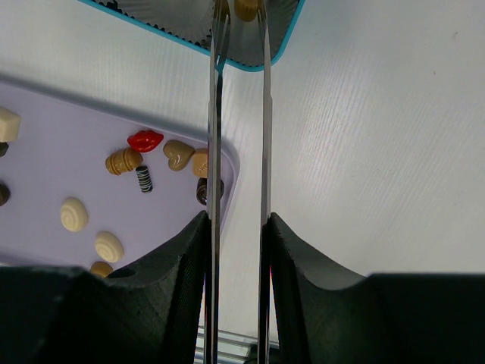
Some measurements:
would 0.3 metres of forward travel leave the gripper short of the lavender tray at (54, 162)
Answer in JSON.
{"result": false}
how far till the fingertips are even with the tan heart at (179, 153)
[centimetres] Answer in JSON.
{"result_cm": 11.2}
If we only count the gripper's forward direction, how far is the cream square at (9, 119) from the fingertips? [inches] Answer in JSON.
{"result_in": 5.2}
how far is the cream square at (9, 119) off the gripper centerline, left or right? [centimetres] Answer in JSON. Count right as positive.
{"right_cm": -21.1}
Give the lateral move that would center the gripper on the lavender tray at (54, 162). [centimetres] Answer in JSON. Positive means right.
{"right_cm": -18.7}
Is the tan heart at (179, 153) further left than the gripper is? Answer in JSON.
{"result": true}
